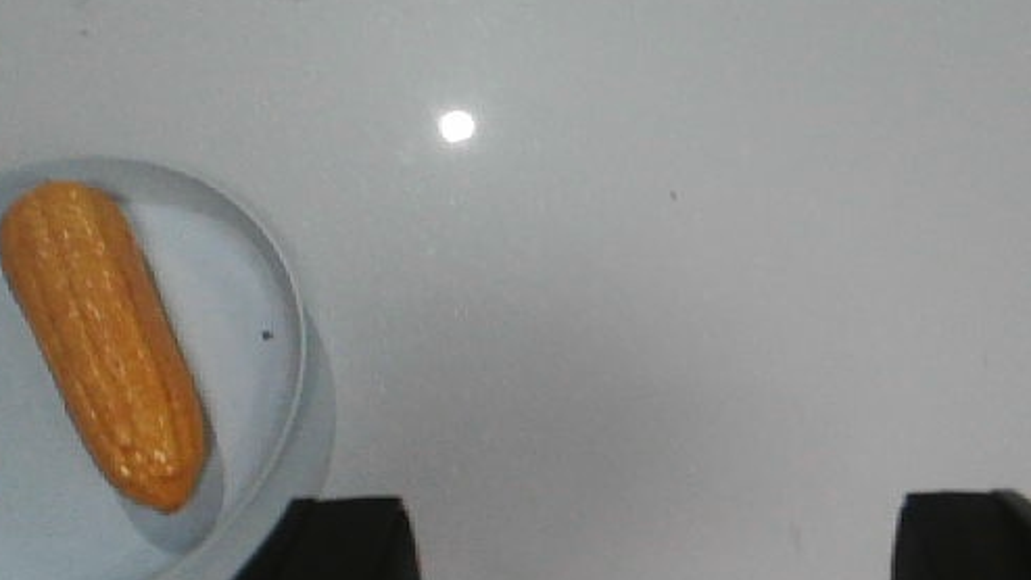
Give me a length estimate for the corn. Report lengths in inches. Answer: 5.1
